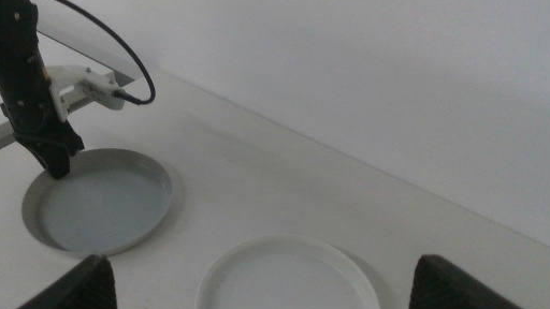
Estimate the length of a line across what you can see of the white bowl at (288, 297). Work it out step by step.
True size ≈ 19.1 cm
Opposite edges: (197, 296), (376, 296)
Apparent size = 376 - 197 = 179 px
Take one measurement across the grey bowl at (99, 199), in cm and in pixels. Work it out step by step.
True size ≈ 18.9 cm
Opposite edges: (21, 207), (172, 197)
Apparent size = √((172 - 21)² + (207 - 197)²) = 151 px
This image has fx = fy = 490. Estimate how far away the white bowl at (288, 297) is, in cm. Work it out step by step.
Distance = focal length × true size / apparent size = 490 × 19.1 / 179 = 52.3 cm
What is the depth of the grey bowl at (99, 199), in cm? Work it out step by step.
Distance = focal length × true size / apparent size = 490 × 18.9 / 151 = 61.3 cm
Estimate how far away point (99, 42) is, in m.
0.990
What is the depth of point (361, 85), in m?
0.631
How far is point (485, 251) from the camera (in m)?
0.573
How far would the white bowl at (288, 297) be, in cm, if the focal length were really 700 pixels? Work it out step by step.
Distance = focal length × true size / apparent size = 700 × 19.1 / 179 = 74.7 cm
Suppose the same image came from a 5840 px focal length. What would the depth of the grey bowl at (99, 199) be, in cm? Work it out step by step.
Distance = focal length × true size / apparent size = 5840 × 18.9 / 151 = 731.0 cm
